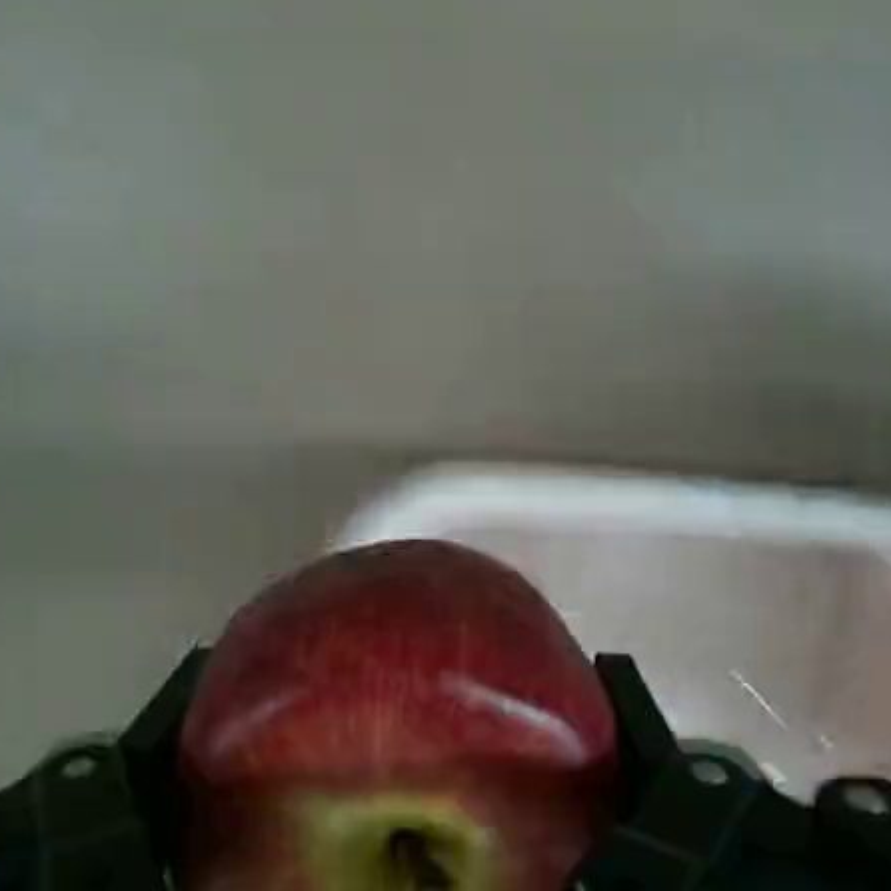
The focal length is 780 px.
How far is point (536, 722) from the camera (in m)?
0.108
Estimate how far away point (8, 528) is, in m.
0.407
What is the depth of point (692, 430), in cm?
41.9
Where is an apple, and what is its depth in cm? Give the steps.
Location: (398, 730)
Edges: (186, 716), (612, 716)
Apparent size = 612 − 186 = 426 px
Actual size ≈ 6.3 cm
Depth = focal length × actual size ÷ apparent size = 780 × 6.3 ÷ 426 = 11.5 cm
